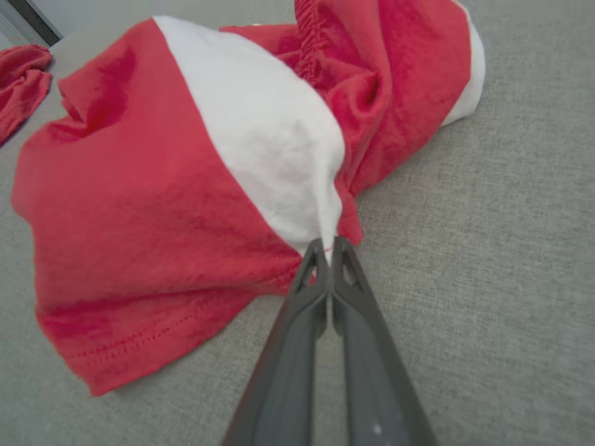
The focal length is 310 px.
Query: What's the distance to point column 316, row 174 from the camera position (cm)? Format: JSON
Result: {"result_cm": 9.9}
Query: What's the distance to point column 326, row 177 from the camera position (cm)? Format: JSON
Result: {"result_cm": 9.9}
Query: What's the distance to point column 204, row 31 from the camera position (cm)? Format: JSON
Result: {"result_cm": 13.3}
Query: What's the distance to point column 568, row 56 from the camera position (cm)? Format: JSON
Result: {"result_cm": 15.0}
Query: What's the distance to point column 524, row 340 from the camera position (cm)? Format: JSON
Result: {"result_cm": 9.5}
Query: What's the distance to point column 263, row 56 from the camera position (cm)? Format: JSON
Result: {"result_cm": 11.9}
